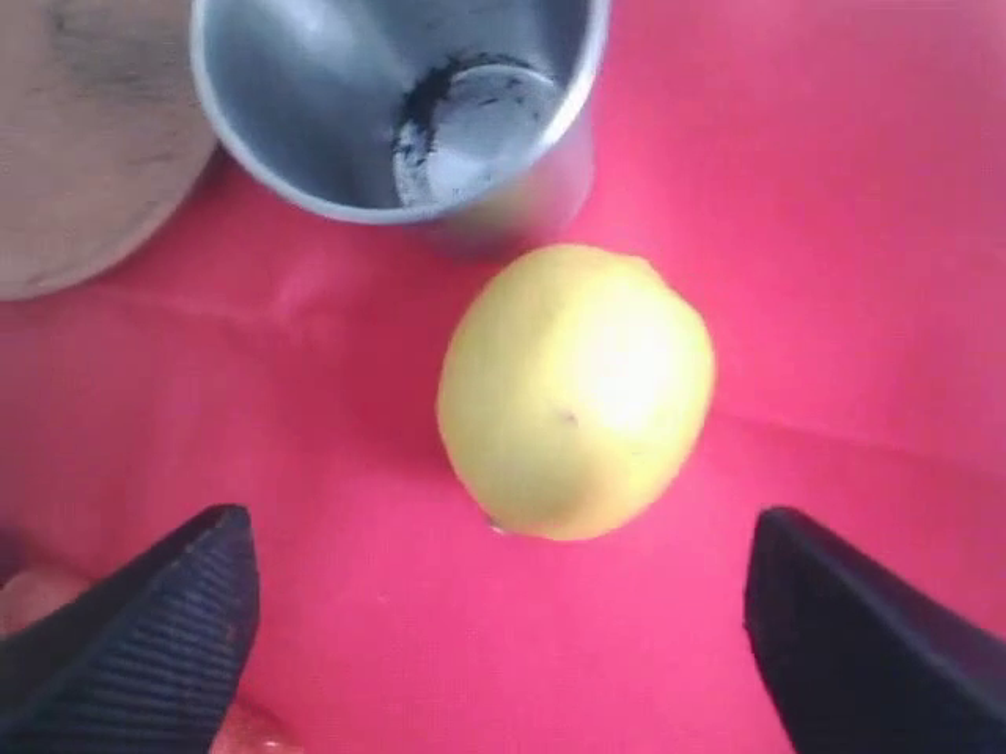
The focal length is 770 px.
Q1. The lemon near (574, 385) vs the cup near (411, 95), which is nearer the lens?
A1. lemon

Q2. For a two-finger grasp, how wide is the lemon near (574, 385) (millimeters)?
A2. 60

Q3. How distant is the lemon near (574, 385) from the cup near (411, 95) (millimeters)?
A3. 111

